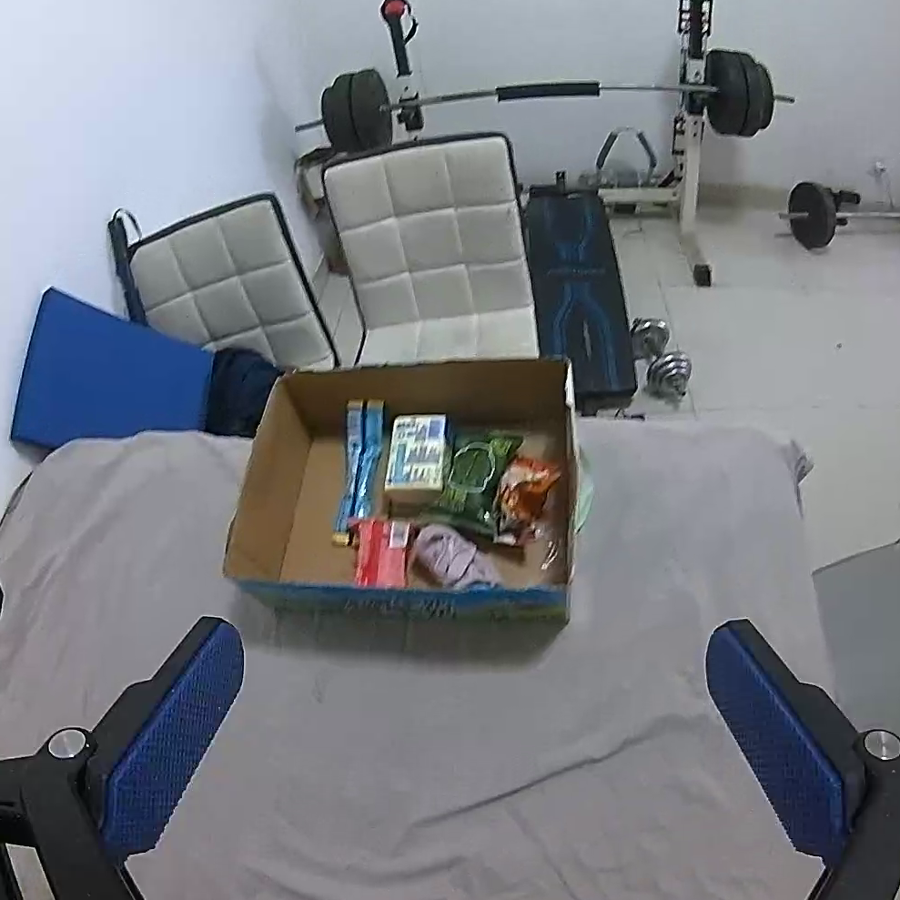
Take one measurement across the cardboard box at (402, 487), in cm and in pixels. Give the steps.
Real size ≈ 35.9 cm
Edges: (243, 486), (575, 490)
Size in pixels = √((575 − 243)² + (490 − 486)²) = 332 px
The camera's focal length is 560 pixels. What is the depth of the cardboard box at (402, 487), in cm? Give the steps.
Depth = focal length × real size ÷ size in pixels = 560 × 35.9 ÷ 332 = 60.6 cm
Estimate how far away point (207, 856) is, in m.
0.420
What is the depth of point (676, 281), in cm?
183.7
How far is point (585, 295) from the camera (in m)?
1.624
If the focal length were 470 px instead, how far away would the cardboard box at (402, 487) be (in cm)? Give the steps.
Depth = focal length × real size ÷ size in pixels = 470 × 35.9 ÷ 332 = 50.8 cm
